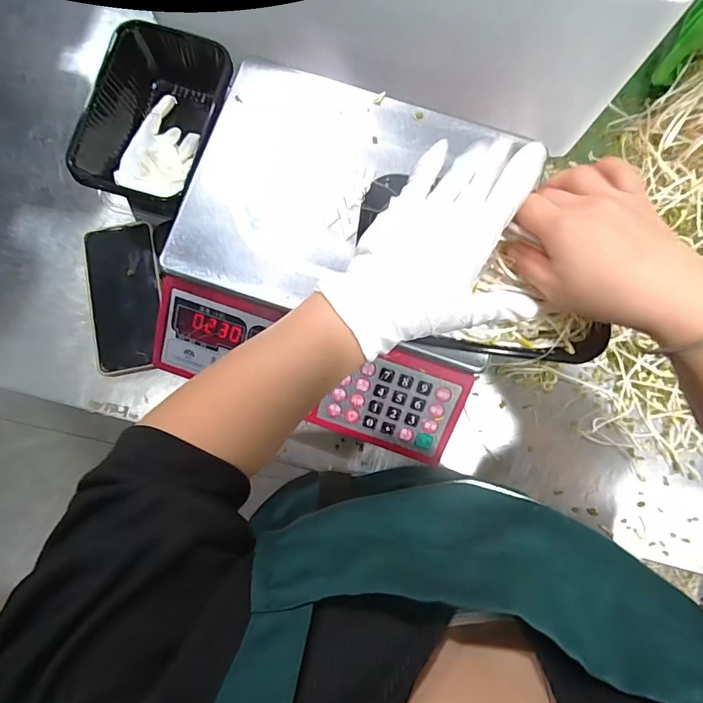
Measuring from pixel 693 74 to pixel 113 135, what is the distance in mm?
634

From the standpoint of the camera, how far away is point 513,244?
295mm

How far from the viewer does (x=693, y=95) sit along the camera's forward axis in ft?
1.554

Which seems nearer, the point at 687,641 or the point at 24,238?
the point at 687,641

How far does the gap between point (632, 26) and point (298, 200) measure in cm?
29.6

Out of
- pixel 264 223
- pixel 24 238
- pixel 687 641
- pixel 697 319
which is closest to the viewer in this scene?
pixel 687 641

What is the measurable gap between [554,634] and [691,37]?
0.596m

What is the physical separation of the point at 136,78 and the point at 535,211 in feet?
1.500

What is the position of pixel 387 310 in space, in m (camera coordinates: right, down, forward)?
(0.021, -0.024, 0.252)

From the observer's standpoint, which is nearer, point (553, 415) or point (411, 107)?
point (411, 107)

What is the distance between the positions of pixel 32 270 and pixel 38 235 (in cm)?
3.9

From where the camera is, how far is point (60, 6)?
52.5cm

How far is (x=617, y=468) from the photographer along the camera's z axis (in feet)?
1.485

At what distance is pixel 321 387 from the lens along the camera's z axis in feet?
0.858

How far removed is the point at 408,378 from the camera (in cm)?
39.4

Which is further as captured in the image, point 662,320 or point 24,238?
point 24,238

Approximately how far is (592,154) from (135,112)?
52.1cm

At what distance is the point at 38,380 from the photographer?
0.454m

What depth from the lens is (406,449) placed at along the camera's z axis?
16.47 inches

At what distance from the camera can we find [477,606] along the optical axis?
0.186m

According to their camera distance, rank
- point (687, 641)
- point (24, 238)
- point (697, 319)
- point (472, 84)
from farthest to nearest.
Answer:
1. point (24, 238)
2. point (472, 84)
3. point (697, 319)
4. point (687, 641)

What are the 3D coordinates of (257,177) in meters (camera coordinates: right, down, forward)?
(-0.084, -0.155, 0.388)

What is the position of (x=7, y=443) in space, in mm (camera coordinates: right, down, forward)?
(-951, 256, 1204)
